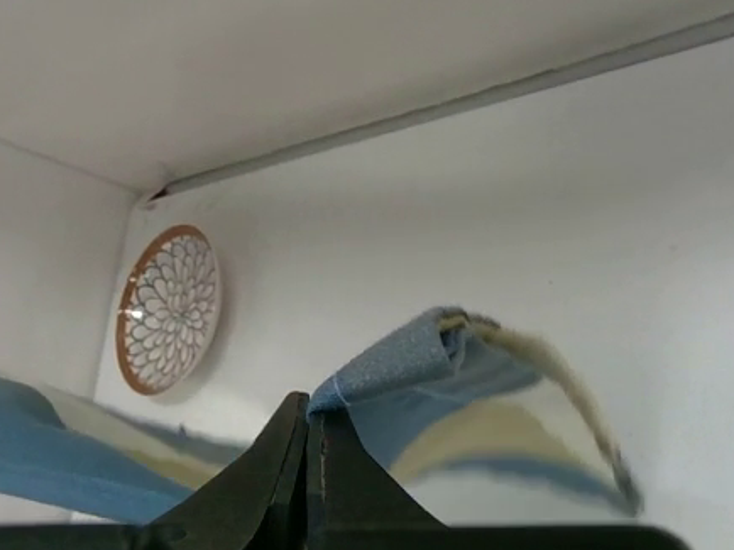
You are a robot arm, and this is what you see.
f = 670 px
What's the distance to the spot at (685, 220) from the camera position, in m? 0.450 meters.
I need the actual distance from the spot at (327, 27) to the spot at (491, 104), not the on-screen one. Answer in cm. 15.3 centimeters.
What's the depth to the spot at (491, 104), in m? 0.589 meters.
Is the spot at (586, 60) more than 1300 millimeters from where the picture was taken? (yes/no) No.
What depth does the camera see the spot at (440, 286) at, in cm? 56.2 centimeters.
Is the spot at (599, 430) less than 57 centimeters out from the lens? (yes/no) Yes.
